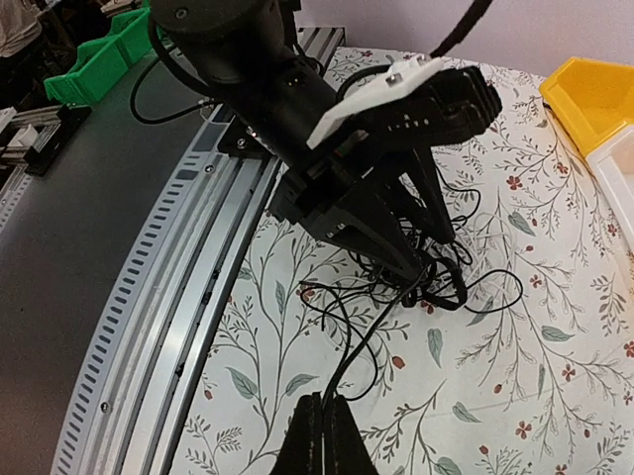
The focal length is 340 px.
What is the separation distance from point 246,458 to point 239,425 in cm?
2.8

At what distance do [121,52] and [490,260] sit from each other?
702mm

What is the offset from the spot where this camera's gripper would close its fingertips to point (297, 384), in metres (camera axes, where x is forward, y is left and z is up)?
(0.152, 0.017, -0.064)

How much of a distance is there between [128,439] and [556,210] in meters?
0.466

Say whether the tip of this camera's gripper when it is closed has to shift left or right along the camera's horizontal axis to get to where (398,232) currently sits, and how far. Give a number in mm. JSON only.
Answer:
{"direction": "right", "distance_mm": 44}

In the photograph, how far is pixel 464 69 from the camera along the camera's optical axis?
0.110m

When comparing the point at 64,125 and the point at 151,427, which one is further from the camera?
the point at 64,125

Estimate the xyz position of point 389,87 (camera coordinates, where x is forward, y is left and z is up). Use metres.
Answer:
(0.122, -0.028, 0.058)

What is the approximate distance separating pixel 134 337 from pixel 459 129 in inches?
12.28

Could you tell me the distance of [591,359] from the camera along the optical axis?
0.211m

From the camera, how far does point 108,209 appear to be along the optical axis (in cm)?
36.6

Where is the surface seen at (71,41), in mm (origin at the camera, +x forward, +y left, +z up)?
(2319, 2423, 1910)

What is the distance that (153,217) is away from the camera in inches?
13.66

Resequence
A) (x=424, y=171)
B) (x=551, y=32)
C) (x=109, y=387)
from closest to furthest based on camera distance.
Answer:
(x=424, y=171)
(x=109, y=387)
(x=551, y=32)

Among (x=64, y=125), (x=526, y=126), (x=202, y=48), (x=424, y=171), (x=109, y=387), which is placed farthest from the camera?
(x=64, y=125)

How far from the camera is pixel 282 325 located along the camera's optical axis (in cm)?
27.1

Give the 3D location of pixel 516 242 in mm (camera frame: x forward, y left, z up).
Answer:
(276, -184, -7)

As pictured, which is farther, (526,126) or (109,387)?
(526,126)

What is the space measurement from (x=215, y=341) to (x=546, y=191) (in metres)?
0.357

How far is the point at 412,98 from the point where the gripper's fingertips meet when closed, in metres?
0.114

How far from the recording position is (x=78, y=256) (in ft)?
1.103

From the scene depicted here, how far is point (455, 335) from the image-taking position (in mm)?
246

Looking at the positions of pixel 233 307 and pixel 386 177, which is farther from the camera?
pixel 233 307

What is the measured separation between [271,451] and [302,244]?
18.0cm

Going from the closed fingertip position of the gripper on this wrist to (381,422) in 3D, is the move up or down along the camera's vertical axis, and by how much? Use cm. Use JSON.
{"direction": "down", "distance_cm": 8.7}

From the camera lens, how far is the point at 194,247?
32.1cm

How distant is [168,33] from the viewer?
12.0 centimetres
